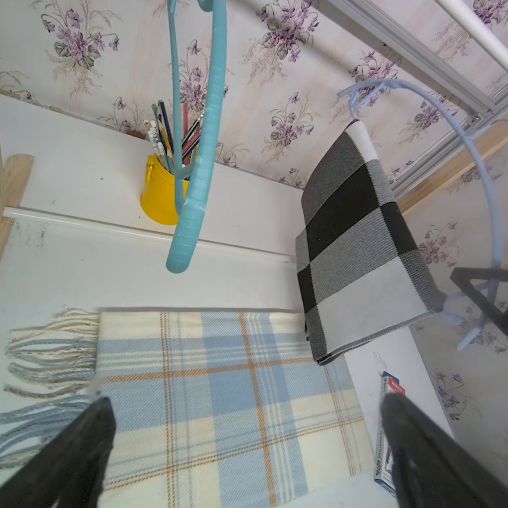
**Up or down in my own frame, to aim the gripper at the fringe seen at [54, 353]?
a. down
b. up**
a

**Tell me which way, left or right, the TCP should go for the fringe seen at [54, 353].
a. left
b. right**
a

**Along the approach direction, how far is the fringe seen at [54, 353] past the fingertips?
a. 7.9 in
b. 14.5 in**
a

